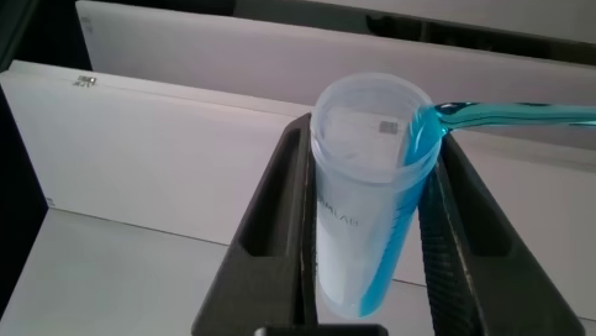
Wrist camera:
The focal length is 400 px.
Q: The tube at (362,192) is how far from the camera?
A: about 0.099 m
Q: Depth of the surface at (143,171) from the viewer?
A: about 1.033 m
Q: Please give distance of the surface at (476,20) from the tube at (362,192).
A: about 1.421 m
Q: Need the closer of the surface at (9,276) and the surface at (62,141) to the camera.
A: the surface at (62,141)
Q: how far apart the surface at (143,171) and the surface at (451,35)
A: about 1.081 m
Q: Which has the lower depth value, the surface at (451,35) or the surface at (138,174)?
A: the surface at (138,174)
